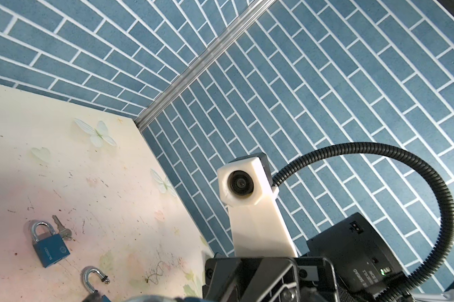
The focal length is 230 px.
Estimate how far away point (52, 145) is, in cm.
45.9
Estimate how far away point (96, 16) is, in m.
0.452
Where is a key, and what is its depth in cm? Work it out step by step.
Location: (66, 234)
Opposite edges: (53, 215), (69, 238)
Size in the image = √((69 − 53)² + (238 − 215)²) = 28 px
Physical size ≈ 4.5 cm
Depth = focal length × physical size ÷ size in the image = 230 × 4.5 ÷ 28 = 37.0 cm
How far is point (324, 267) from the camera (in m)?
0.158
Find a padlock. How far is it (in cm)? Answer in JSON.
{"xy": [50, 247], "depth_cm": 33.2}
